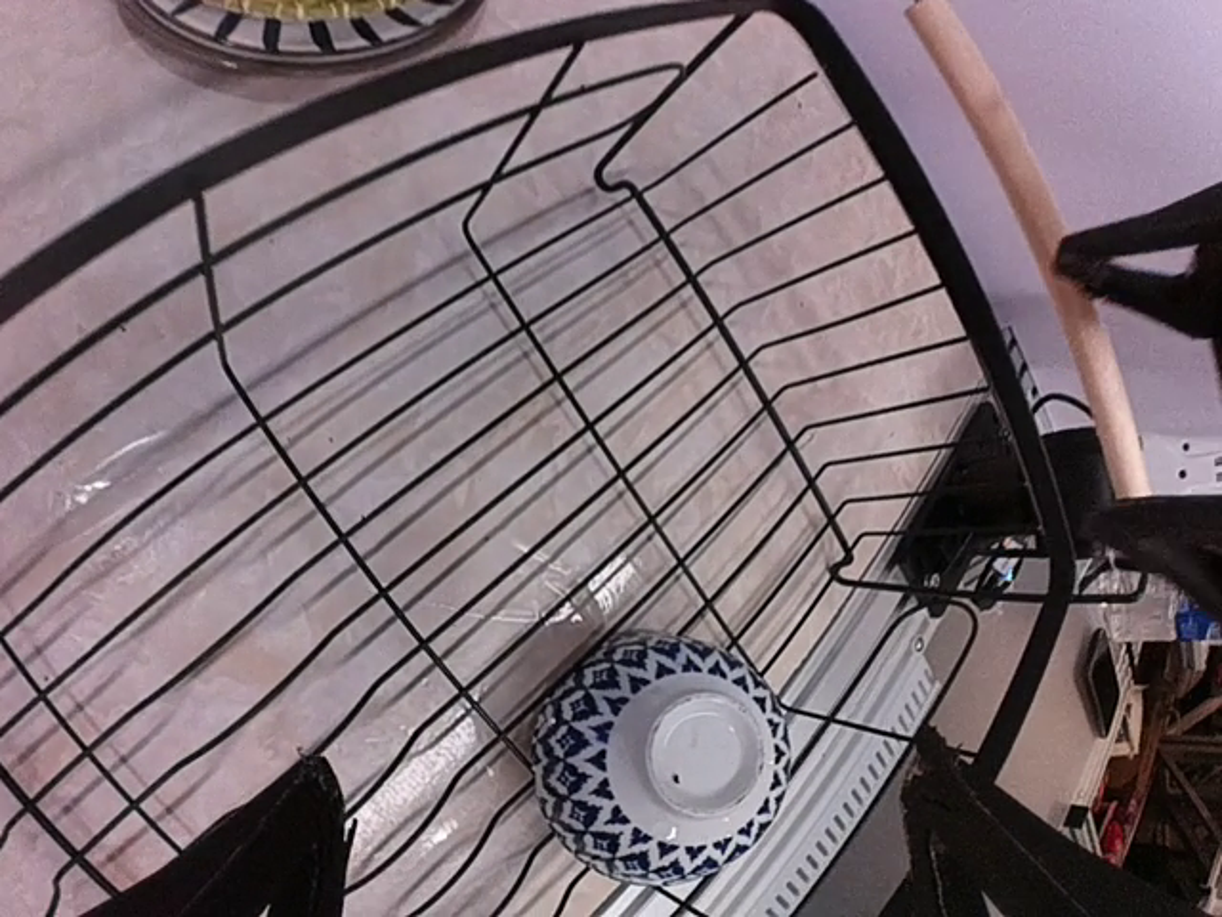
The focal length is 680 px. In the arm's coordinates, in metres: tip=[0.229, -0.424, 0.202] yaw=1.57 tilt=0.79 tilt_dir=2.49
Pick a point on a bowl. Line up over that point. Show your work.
Bowl: pixel (659, 746)
Going straight down, the gripper lands at: (372, 649)
Gap right in the picture ≈ 0.087 m
Gap up in the picture ≈ -0.033 m
Picture right, in the arm's axes = (cos(yaw), sin(yaw)) = (cos(1.57), sin(1.57)) = (0.001, 1.000)
Picture up, in the arm's axes = (-sin(yaw), cos(yaw)) = (-1.000, 0.001)
Move = gap right · picture right + gap up · picture up = 0.087 · (0.001, 1.000) + (-0.033) · (-1.000, 0.001) = (0.033, 0.087) m
Goal = tip + move = (0.229, -0.424) + (0.033, 0.087) = (0.262, -0.337) m
Length of the move = √(0.033² + 0.087²) = 0.093 m
Lined up before the move (within 0.02 m)? 0.093 ≥ 0.02, so no
